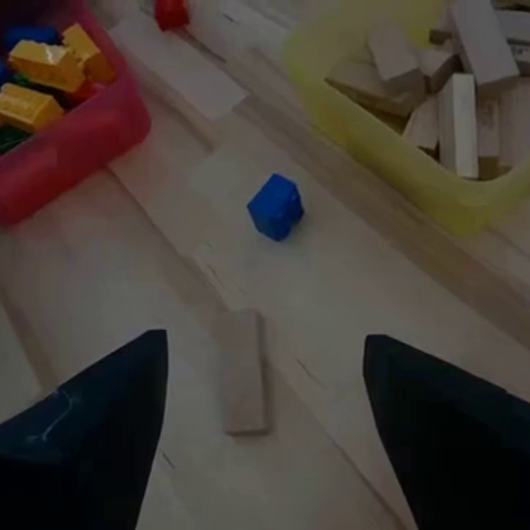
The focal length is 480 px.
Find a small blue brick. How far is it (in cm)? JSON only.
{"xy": [276, 211], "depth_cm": 31.7}
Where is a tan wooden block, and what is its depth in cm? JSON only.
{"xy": [482, 44], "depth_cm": 31.3}
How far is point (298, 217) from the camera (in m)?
0.34
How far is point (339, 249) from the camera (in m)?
0.33
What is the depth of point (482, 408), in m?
0.07
